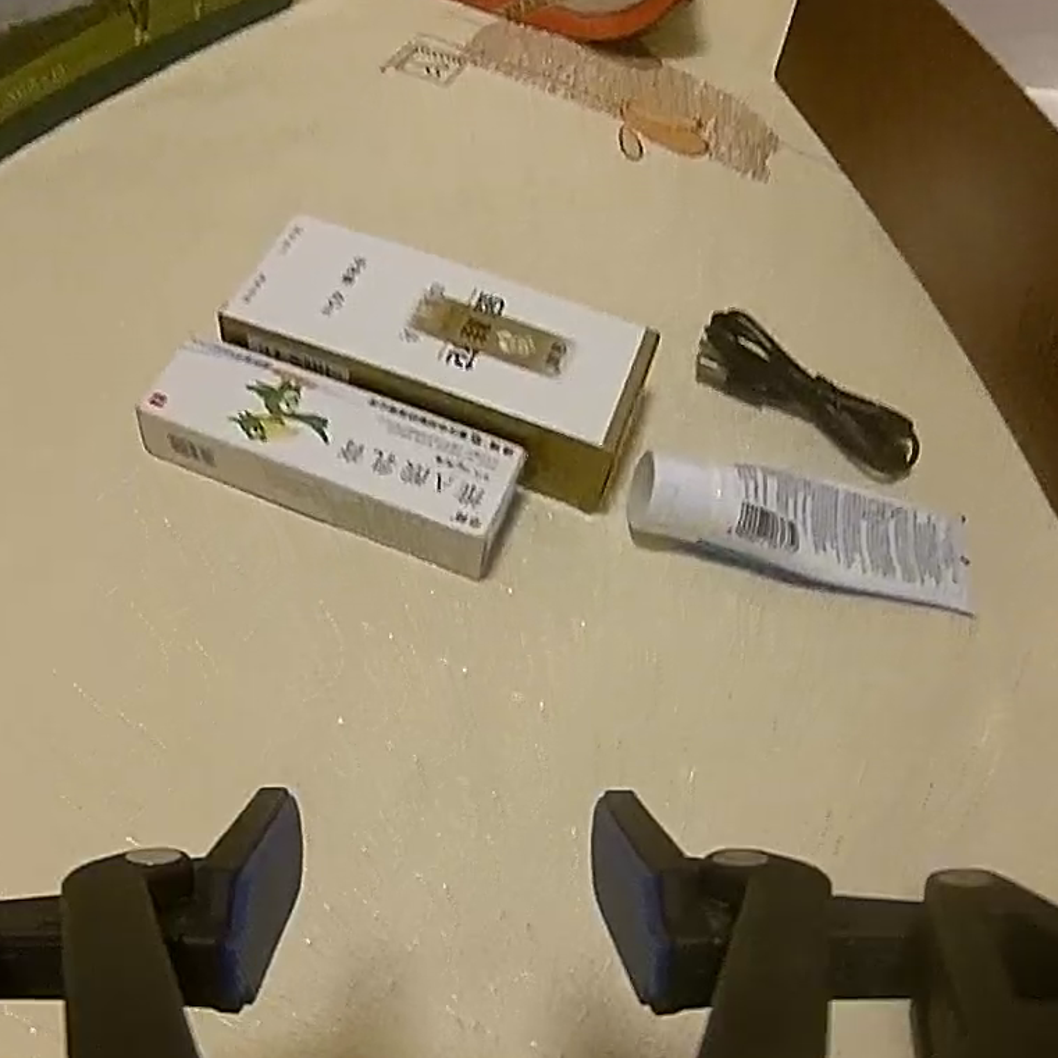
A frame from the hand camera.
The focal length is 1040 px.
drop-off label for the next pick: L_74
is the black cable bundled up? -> Yes, the black cable is folded into a bundle.
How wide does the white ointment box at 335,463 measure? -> I'd estimate 46 mm.
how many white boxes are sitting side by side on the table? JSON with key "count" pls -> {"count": 2}
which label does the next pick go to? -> L_74
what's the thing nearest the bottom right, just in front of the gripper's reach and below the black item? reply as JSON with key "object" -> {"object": "white squeeze tube"}
